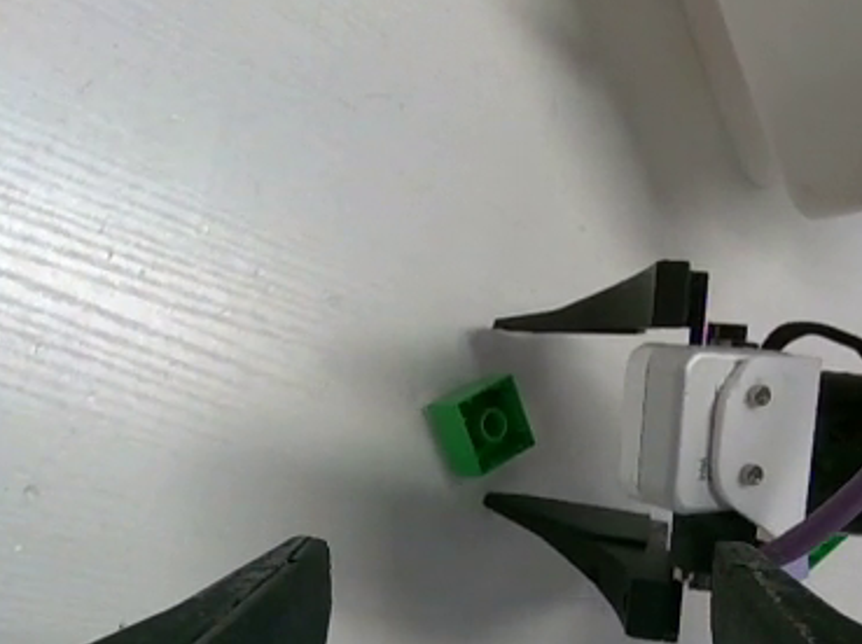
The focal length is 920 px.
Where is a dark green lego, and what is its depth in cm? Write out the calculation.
Position in the image: (482, 425)
Edges: (440, 445), (523, 409)
Span in pixels = sqrt((523 - 440)^2 + (445 - 409)^2) = 90 px
Real span ≈ 3.7 cm
Depth = focal length * real span / span in pixels = 920 * 3.7 / 90 = 37.8 cm
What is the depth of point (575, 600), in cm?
42.7
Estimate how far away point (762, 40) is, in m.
0.38
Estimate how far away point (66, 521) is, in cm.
28.3
